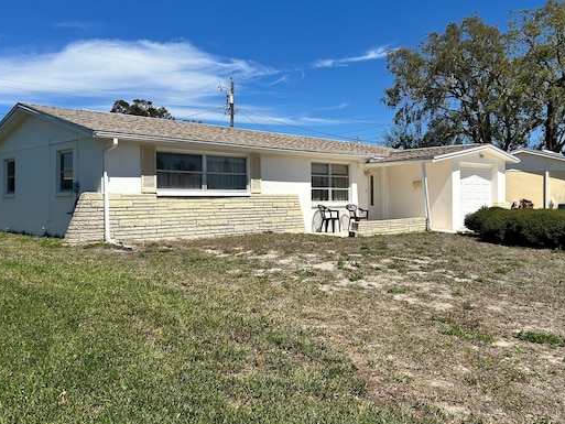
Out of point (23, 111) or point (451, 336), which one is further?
point (23, 111)

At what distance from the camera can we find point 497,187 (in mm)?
17186

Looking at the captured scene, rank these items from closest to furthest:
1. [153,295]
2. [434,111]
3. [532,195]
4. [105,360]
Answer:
[105,360], [153,295], [532,195], [434,111]

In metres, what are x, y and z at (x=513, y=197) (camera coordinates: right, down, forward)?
(11.50, -0.71, 21.93)

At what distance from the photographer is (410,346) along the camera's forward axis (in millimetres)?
4248

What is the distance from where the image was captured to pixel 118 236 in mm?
11765

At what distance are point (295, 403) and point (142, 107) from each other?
43434 mm

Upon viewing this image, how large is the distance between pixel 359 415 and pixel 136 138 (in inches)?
401

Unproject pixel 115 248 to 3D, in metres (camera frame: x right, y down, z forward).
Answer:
(-3.81, 0.82, 10.56)

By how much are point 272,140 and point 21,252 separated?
9.04 m

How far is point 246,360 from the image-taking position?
149 inches

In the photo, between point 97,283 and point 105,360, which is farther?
point 97,283

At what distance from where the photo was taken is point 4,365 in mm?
3595

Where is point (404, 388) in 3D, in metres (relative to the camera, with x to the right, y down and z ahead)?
(0.91, 1.31, 3.37)

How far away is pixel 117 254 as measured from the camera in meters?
9.54

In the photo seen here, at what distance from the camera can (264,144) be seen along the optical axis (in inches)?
581

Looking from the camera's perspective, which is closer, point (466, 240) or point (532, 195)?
point (466, 240)

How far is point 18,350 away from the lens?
3.86 m

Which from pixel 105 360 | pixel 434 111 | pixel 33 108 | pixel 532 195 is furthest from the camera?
pixel 434 111

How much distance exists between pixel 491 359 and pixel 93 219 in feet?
33.0

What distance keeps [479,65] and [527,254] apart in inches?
993

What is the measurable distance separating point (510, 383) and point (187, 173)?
36.5ft

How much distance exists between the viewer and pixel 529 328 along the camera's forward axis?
16.0 feet
